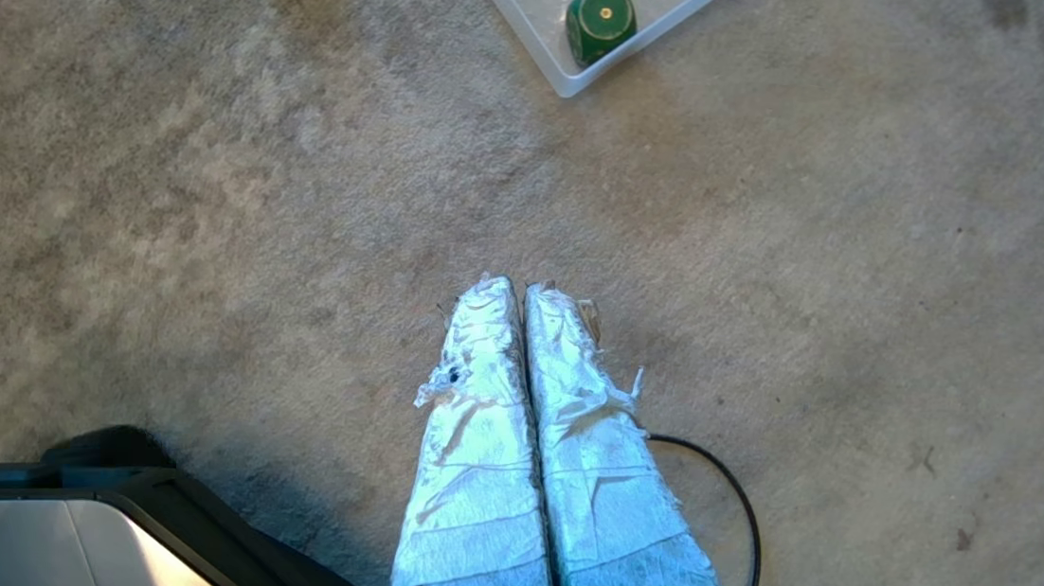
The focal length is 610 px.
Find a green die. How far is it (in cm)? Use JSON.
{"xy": [609, 26], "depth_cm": 50.8}
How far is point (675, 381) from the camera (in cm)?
56.1
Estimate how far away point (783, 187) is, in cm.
55.5
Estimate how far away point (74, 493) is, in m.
0.339
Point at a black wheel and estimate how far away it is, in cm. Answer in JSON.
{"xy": [112, 447], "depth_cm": 50.0}
